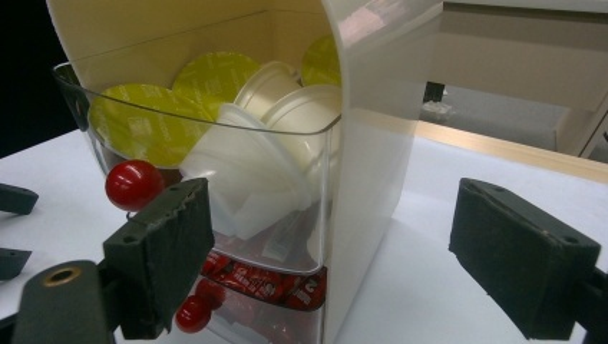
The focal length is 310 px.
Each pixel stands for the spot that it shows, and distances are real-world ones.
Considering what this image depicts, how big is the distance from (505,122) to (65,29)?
2228 mm

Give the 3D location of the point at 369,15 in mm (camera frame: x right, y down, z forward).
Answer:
(18, -43, 86)

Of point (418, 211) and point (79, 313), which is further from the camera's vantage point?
point (418, 211)

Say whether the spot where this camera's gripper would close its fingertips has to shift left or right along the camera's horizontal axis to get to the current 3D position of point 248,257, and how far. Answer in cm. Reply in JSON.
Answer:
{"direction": "left", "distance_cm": 3.1}

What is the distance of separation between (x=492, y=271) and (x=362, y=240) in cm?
8.0

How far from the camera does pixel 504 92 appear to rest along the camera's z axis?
4.644 feet

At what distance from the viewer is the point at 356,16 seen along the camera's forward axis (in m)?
0.079

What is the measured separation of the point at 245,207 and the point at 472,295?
7.74 inches

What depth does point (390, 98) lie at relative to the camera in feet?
0.405

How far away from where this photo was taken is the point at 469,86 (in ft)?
4.840

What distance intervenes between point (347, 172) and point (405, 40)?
0.063 meters

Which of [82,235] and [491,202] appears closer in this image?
[491,202]

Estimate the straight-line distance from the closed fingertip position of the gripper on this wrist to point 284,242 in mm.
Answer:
26

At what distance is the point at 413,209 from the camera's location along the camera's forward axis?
0.290m

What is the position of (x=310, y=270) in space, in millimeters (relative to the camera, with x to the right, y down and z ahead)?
(3, 38, 121)

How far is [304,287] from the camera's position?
129 mm

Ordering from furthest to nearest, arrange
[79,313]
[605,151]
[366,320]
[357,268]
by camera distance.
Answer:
[605,151], [366,320], [357,268], [79,313]

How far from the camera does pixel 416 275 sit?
9.15 inches

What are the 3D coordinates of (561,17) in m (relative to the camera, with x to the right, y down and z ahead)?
(0.985, -0.589, 1.184)

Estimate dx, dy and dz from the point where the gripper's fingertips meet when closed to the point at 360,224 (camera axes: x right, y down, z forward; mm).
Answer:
(17, 17, 30)

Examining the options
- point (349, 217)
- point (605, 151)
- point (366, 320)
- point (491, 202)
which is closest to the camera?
point (491, 202)

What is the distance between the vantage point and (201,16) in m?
0.182

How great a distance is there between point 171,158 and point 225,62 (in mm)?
114

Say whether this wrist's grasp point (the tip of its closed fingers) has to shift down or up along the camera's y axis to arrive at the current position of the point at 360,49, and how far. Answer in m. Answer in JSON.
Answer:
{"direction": "up", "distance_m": 0.038}

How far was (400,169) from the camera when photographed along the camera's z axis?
0.217 m

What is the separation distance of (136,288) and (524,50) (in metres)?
1.650

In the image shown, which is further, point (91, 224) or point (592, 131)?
point (592, 131)
